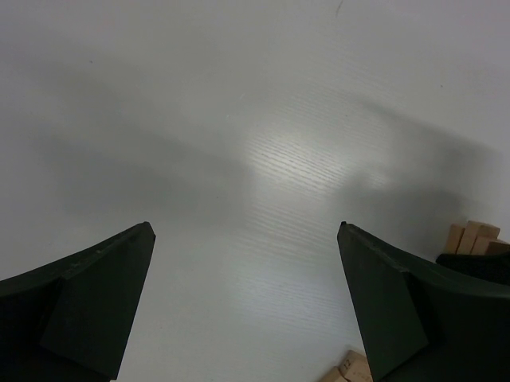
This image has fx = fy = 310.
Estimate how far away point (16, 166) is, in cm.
25.5
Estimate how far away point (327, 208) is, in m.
0.300
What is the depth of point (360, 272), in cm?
12.1
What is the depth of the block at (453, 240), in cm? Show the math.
True size ~ 3.1 cm
Endpoints: (450, 253), (458, 225)
Size in the image = sqrt((458 - 450)**2 + (253 - 225)**2) = 29 px
Depth = focal length * true size / size in the image = 310 * 3.1 / 29 = 33.1 cm
